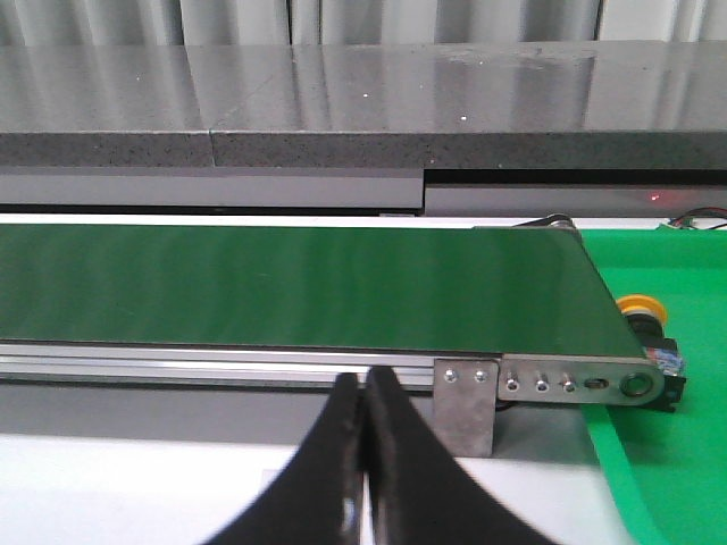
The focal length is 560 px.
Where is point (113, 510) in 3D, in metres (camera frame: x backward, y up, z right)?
(-0.295, -0.131, -0.129)

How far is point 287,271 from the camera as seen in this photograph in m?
0.37

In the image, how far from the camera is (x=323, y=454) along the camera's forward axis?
0.08 metres

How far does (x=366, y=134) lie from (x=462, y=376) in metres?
0.33

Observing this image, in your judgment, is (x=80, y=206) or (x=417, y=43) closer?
(x=80, y=206)

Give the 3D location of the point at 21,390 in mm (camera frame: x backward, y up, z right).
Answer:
(-381, -88, -229)

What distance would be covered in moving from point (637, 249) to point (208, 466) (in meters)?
0.39

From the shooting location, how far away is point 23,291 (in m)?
0.36

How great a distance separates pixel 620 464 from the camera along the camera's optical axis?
0.28 meters

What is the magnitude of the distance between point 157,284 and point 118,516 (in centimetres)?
13.6

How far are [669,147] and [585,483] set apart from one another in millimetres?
372

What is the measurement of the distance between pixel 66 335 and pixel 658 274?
0.45 meters

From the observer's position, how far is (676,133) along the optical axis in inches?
21.07

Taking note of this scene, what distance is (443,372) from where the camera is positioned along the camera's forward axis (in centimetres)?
29.6

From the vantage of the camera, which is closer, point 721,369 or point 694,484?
point 694,484

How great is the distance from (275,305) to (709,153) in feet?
1.49

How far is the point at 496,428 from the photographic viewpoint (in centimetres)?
34.0

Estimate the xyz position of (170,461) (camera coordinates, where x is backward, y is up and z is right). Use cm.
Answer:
(-32.3, -11.6, -10.8)

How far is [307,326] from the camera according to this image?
31.7 centimetres

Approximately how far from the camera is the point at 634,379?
0.936 ft

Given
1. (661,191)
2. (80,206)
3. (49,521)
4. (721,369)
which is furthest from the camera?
(80,206)

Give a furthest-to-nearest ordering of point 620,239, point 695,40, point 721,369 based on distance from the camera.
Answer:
point 695,40
point 620,239
point 721,369

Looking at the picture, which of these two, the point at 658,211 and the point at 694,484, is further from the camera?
the point at 658,211
